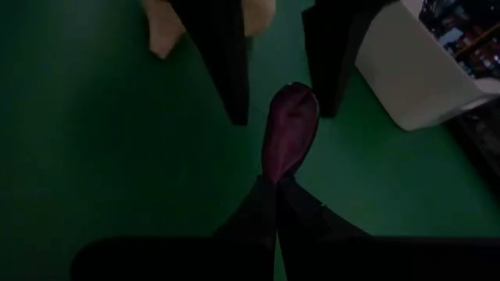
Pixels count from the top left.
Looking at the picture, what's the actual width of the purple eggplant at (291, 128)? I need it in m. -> Around 0.022 meters
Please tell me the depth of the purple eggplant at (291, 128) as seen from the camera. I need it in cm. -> Around 10.6 centimeters
